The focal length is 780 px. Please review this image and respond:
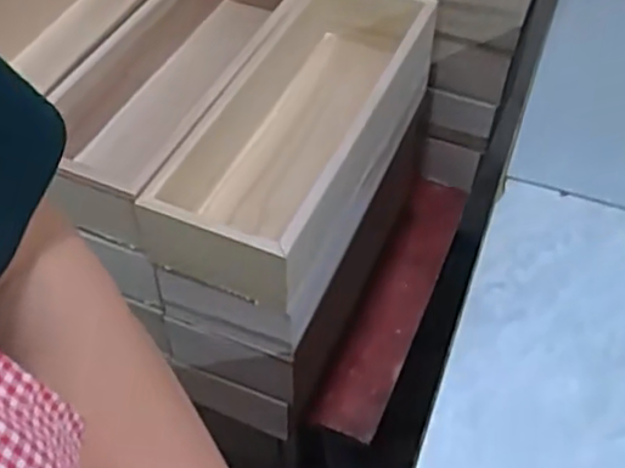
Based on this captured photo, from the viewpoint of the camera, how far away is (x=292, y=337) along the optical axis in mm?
524

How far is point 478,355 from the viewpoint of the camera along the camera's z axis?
0.423m

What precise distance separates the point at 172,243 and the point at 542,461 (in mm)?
249

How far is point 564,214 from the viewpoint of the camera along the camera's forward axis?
48.3 cm

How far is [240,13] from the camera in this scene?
0.687 metres

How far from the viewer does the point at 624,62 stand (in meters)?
0.629

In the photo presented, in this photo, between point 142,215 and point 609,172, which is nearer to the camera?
point 142,215

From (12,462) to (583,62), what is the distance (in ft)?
1.724

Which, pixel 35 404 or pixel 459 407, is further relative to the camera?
pixel 459 407

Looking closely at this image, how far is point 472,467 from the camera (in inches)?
15.23

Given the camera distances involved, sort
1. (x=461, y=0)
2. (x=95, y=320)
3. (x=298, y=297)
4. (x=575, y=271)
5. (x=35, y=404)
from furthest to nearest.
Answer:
1. (x=461, y=0)
2. (x=298, y=297)
3. (x=575, y=271)
4. (x=95, y=320)
5. (x=35, y=404)

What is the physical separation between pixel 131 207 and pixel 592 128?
339 millimetres

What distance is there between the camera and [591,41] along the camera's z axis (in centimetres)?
60.4

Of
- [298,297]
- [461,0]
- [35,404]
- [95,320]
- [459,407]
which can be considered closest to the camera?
[35,404]

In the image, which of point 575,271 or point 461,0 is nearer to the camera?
point 575,271

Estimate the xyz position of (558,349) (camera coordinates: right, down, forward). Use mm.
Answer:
(134, 63, 425)

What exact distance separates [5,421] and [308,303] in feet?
1.138

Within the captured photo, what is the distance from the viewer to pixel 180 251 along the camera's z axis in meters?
0.492

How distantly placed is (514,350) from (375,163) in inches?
7.98

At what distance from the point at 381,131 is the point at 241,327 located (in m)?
0.172

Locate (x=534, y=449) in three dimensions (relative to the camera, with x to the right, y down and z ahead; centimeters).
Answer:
(11.2, 10.8, 39.4)

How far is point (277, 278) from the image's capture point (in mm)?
471

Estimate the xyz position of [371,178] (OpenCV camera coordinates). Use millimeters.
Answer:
(44, -42, 581)
